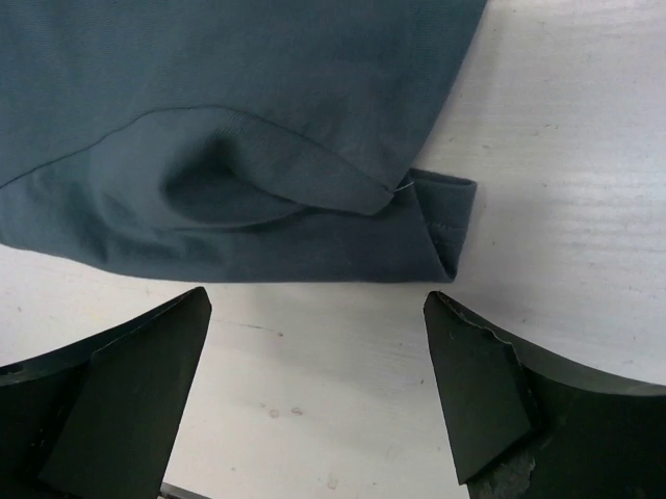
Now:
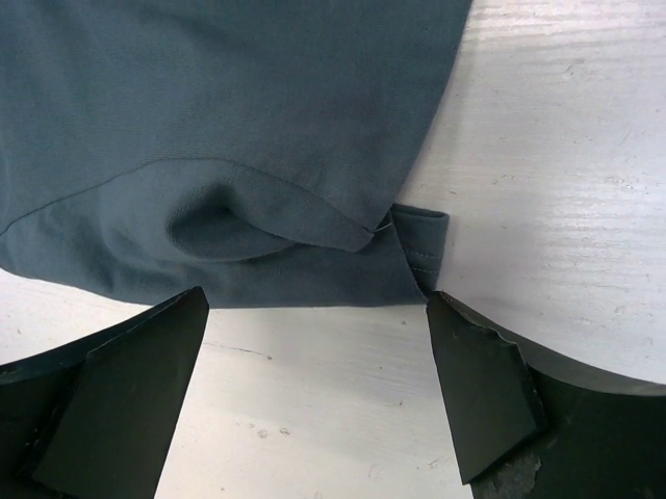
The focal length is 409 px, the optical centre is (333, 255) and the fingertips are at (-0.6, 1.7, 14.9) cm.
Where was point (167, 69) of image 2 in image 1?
[159, 6]
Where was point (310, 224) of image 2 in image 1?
[322, 183]
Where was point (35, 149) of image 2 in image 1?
[20, 106]
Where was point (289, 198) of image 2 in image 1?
[298, 152]
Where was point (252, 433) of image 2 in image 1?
[263, 412]
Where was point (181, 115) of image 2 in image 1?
[175, 59]
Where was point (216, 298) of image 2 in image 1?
[219, 272]
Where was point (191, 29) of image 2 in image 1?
out of view
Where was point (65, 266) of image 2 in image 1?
[55, 235]
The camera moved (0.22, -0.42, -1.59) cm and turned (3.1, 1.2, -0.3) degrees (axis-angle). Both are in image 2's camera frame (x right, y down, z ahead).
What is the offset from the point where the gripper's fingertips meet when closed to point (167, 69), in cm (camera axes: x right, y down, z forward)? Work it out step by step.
In image 1: (159, 6)
Lens distortion: small
With the camera's turn undone = (159, 6) rotated by (-3.1, -1.2, 0.3) degrees = (156, 32)
Disparity in y = 32 − 69 = -37 px
Pixels from centre = 32 − 255 = -223 px
Depth = (focal length × move down − pixels from centre × move ahead) / disparity = (409 × (-0.42) − (-223) × (-1.59)) / (-37) = (-171.78 − 354.57) / (-37) = -526.35 / (-37) = 14.2 cm
Right of the camera = (x − centre x) × depth / focal length = (167 − 333) × 14.2 / 409 = -5.8 cm
Down from the camera = (y − centre y) × depth / focal length = (69 − 255) × 14.2 / 409 = -6.5 cm
Offset = (right, down, depth) − fingertips = (-5.8, -6.5, 14.2) − (-0.6, 1.7, 14.9) = (-5.2, -8.2, -0.7) cm
If I closed now, would that point be between the fingertips? no
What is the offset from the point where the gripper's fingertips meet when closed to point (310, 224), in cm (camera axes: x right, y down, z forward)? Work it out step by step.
In image 1: (322, 183)
Lens distortion: small
With the camera's turn undone = (322, 183) rotated by (-3.1, -1.2, 0.3) degrees = (314, 205)
Disparity in y = 205 − 224 = -19 px
Pixels from centre = 205 − 255 = -50 px
Depth = (focal length × move down − pixels from centre × move ahead) / disparity = (409 × (-0.42) − (-50) × (-1.59)) / (-19) = (-171.78 − 79.5) / (-19) = -251.28 / (-19) = 13.2 cm
Right of the camera = (x − centre x) × depth / focal length = (310 − 333) × 13.2 / 409 = -0.7 cm
Down from the camera = (y − centre y) × depth / focal length = (224 − 255) × 13.2 / 409 = -1.0 cm
Offset = (right, down, depth) − fingertips = (-0.7, -1.0, 13.2) − (-0.6, 1.7, 14.9) = (-0.1, -2.7, -1.7) cm
If I closed now, would that point be between the fingertips? no
